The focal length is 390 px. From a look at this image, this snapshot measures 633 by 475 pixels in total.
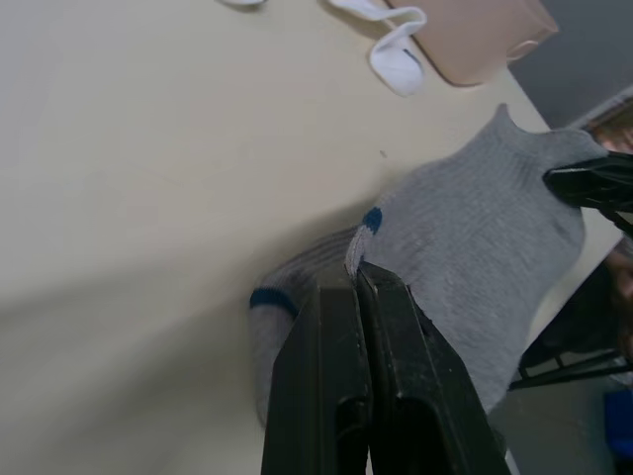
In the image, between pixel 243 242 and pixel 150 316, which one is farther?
pixel 243 242

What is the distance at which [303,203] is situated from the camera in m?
0.196

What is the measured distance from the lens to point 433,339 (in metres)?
0.067

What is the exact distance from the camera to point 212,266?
0.504ft

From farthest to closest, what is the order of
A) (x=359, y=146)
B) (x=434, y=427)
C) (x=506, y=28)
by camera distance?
(x=506, y=28), (x=359, y=146), (x=434, y=427)

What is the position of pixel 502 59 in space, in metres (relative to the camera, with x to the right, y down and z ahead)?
(0.209, -0.196, 0.434)

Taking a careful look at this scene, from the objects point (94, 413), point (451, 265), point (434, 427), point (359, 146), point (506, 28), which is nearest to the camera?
point (434, 427)

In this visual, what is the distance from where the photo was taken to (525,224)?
17.9cm

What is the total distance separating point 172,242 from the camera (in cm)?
14.9

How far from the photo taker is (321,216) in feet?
0.642

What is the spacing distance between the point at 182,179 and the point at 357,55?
0.717ft

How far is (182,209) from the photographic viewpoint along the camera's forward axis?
0.520 feet

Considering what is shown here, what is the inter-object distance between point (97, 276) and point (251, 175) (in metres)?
0.084

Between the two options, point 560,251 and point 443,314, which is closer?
point 443,314

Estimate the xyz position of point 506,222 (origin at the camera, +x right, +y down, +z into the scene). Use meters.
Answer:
(0.085, -0.006, 0.173)

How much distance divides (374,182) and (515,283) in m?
0.108

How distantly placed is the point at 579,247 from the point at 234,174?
0.177 meters

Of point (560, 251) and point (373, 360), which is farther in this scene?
point (560, 251)

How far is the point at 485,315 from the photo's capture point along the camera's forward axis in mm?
142

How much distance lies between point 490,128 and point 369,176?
0.255ft

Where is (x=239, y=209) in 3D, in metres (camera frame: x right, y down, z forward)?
(-0.034, -0.012, 0.175)

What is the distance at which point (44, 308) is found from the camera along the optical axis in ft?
0.382
